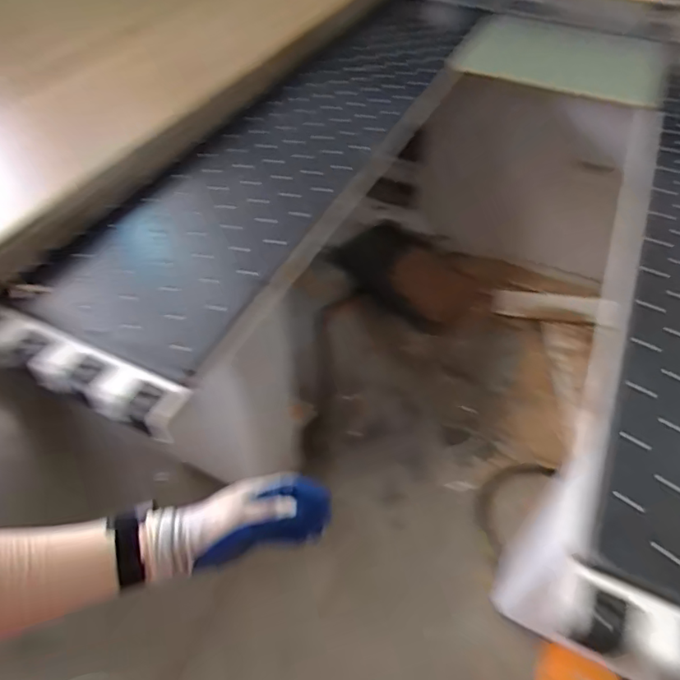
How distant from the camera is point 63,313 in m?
0.893

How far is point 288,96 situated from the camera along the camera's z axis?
1410 millimetres

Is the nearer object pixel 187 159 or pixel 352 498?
pixel 187 159

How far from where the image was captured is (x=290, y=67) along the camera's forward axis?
1659 mm

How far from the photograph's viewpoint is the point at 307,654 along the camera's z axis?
1743mm

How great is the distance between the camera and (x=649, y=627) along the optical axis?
593mm

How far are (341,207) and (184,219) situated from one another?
325mm

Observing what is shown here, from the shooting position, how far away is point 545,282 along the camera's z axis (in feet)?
7.643

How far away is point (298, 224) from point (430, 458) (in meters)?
1.075

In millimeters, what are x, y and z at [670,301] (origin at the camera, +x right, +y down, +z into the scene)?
(579, -68, 904)

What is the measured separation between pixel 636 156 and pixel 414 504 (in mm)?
1223

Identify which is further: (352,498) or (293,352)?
(293,352)

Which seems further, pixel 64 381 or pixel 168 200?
pixel 168 200

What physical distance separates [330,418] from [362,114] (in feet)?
3.407

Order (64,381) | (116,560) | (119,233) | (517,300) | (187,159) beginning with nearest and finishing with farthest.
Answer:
1. (116,560)
2. (64,381)
3. (119,233)
4. (187,159)
5. (517,300)

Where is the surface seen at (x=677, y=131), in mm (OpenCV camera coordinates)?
(872, -540, 1314)

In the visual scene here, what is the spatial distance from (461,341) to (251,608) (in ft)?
4.114

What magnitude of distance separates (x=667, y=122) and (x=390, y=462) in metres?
1.307

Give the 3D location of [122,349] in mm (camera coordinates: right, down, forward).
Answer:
(-345, 15, 846)

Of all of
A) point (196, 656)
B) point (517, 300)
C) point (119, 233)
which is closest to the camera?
point (119, 233)

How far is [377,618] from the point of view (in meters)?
1.733

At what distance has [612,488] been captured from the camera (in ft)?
2.280

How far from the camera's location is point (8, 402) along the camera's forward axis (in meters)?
1.825
